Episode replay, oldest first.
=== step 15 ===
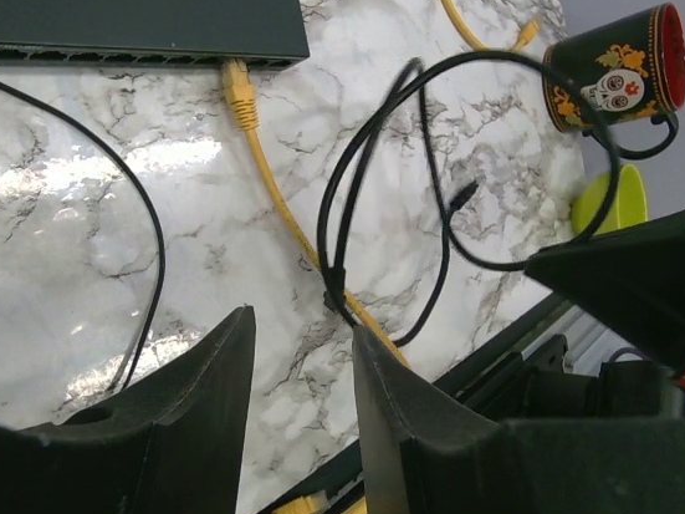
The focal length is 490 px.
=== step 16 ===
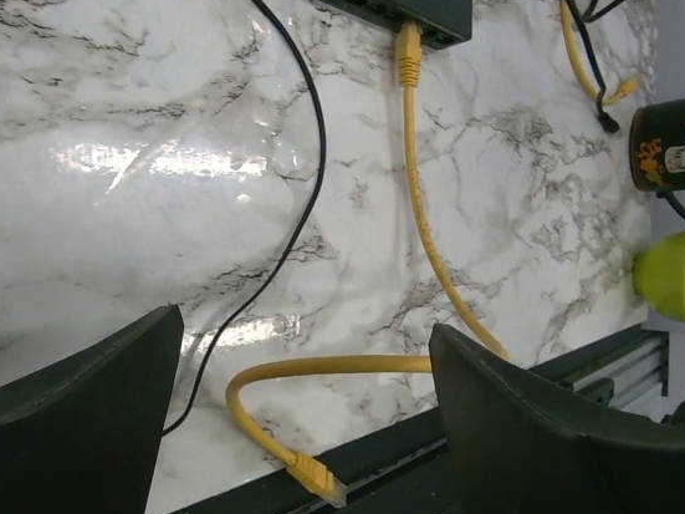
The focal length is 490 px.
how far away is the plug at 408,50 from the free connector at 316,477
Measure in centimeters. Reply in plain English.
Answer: Around 23.5 centimetres, point to point.
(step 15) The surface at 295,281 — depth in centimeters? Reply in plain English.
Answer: That's 28.7 centimetres.
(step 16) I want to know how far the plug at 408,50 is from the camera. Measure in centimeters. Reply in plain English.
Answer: It's 27.6 centimetres away.
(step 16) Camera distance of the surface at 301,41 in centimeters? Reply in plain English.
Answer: Roughly 24.5 centimetres from the viewpoint.
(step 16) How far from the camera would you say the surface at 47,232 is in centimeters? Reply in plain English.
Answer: Roughly 16.8 centimetres from the viewpoint.
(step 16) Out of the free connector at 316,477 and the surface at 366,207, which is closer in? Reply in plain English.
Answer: The free connector at 316,477, by the look of it.
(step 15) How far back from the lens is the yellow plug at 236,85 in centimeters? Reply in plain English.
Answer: I'd say 24.6 centimetres.
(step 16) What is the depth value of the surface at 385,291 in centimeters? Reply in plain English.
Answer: 29.2 centimetres from the camera.
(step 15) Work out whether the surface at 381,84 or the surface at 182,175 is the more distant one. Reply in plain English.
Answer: The surface at 381,84 is further away.
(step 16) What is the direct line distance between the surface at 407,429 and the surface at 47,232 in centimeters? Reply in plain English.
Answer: Around 23.8 centimetres.
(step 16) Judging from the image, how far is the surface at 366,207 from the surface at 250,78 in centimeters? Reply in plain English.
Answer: Somewhere around 9.4 centimetres.
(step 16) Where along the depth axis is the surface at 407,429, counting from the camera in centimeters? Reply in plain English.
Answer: The depth is 31.3 centimetres.
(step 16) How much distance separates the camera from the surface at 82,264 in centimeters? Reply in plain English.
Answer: Around 17.7 centimetres.
